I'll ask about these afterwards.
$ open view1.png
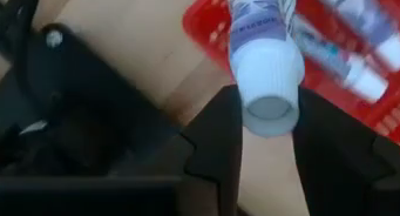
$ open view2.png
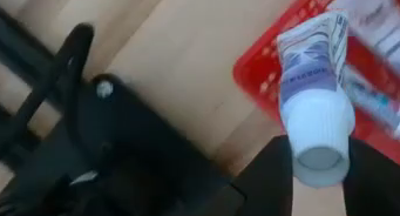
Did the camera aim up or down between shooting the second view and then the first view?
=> Down
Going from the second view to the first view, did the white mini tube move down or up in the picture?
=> Up
